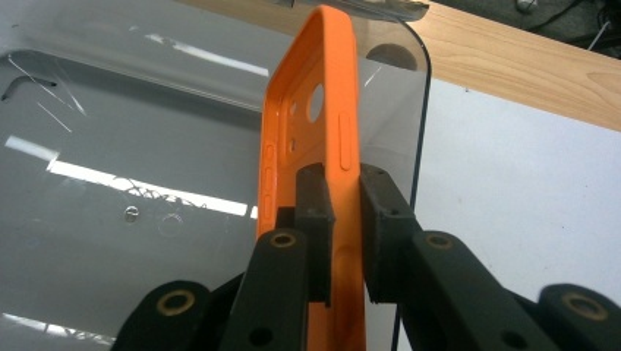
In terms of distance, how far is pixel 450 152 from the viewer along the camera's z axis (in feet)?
0.716

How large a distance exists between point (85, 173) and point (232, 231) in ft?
0.290

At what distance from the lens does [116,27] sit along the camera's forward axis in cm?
20.8

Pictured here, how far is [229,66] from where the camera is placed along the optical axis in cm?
21.2

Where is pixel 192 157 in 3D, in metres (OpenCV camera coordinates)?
(-0.070, -0.011, 0.190)

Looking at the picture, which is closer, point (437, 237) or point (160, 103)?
point (437, 237)

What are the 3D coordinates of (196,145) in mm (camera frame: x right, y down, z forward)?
(-68, -18, 192)

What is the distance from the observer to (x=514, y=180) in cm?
22.0

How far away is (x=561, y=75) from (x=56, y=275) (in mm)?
406

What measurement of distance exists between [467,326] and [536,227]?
21.1cm

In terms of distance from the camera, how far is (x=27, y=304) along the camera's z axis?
15.4cm

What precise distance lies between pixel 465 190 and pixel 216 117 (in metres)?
0.169

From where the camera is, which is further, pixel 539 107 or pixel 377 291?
pixel 539 107

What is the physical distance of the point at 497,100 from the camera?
0.785ft

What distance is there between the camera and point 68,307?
15.6cm

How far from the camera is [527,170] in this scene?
225mm

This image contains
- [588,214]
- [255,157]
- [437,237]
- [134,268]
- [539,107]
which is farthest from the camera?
[539,107]

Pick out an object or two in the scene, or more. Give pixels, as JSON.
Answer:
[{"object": "orange phone case", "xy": [333, 108]}]
